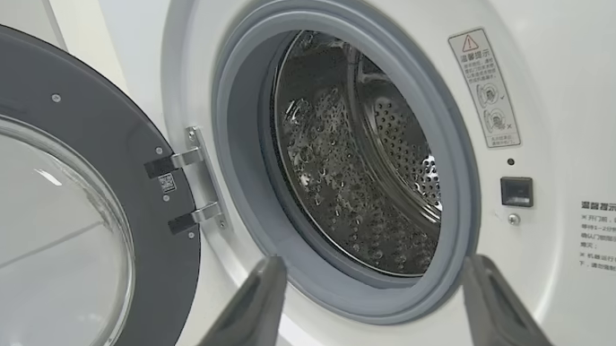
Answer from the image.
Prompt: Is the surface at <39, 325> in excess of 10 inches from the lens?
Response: yes

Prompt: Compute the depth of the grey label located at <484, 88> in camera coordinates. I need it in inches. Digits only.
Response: 11.4

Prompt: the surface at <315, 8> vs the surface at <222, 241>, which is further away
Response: surface at <222, 241>

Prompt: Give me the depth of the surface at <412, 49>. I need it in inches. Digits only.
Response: 12.6

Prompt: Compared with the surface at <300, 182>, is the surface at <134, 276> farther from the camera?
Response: no

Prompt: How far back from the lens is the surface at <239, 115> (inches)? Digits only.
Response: 20.4

